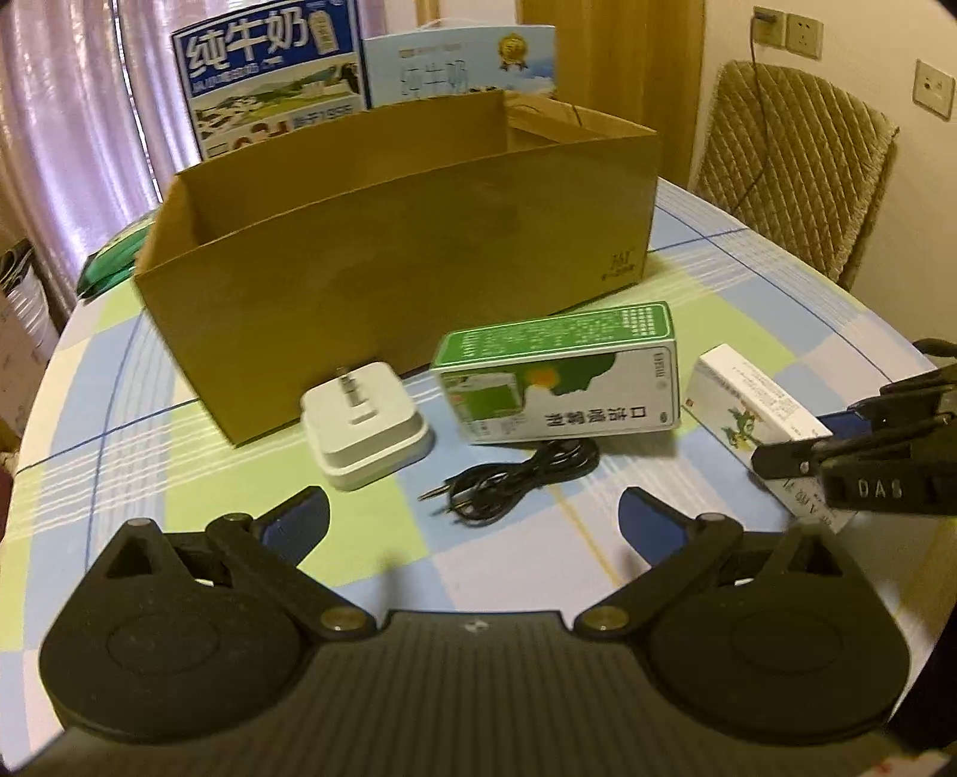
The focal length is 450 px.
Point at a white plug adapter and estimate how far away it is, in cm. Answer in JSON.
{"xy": [363, 424], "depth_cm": 22.3}
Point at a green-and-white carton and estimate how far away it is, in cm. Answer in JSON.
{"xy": [593, 373], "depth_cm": 19.3}
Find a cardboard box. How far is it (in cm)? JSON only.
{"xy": [310, 252], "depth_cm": 19.9}
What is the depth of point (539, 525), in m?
0.206
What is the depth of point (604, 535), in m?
0.198
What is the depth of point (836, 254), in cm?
60.3
